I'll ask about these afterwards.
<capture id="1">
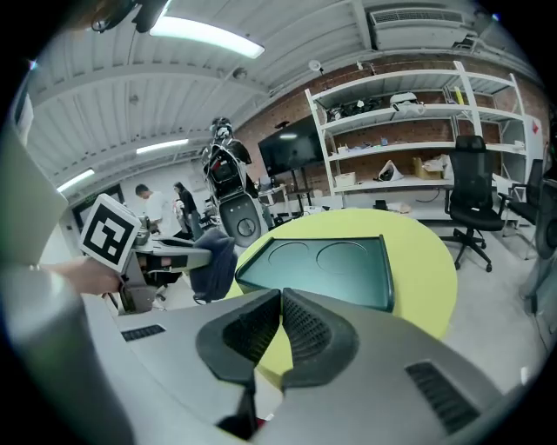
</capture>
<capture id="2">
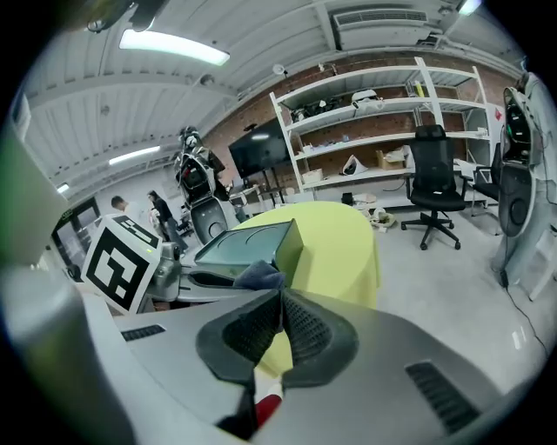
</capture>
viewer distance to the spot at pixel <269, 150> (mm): 2070
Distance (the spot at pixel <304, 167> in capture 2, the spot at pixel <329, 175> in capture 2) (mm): 498
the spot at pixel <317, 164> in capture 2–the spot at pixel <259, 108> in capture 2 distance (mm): 1655
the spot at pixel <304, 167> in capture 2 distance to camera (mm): 2370
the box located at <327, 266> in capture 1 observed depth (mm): 198
